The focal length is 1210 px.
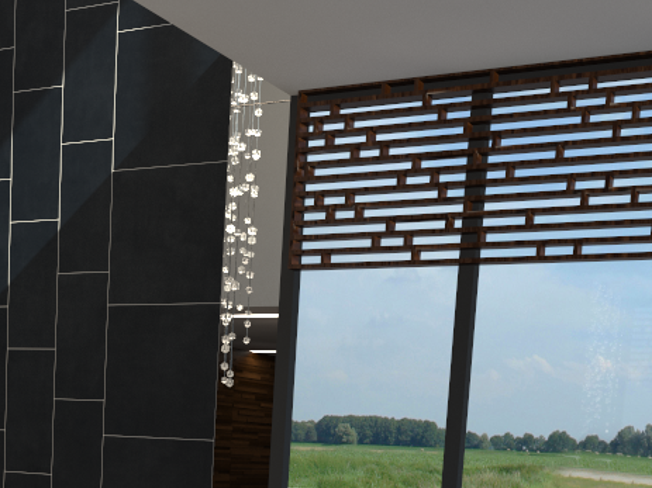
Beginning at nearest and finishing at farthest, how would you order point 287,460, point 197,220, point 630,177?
point 630,177 → point 287,460 → point 197,220

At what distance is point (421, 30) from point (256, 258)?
1188 mm

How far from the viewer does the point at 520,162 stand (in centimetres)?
459

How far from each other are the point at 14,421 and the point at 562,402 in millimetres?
2497

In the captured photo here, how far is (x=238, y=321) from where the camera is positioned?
5.09 m

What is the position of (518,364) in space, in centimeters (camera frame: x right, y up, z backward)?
(70, -43, -456)

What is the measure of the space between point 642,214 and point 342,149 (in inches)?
44.4

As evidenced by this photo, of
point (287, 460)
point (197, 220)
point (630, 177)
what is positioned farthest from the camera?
point (197, 220)

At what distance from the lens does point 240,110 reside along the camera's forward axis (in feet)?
17.2

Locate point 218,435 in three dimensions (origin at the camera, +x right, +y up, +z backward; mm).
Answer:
(-433, -757, -5042)

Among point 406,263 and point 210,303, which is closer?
point 406,263

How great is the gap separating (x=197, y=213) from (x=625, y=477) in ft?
6.73

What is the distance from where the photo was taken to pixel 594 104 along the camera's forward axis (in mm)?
4625

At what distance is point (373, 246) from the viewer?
15.6 ft

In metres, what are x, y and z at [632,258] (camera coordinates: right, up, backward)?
(1.02, -0.06, -4.37)

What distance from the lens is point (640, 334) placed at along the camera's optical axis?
14.5 feet

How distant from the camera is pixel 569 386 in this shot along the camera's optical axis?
14.7 feet

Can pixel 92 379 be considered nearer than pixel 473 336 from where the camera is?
No

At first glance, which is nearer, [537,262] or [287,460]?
[537,262]

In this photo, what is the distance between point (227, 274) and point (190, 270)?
178 mm

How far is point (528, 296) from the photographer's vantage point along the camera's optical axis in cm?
460

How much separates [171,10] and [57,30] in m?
1.66

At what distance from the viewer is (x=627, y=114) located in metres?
4.57
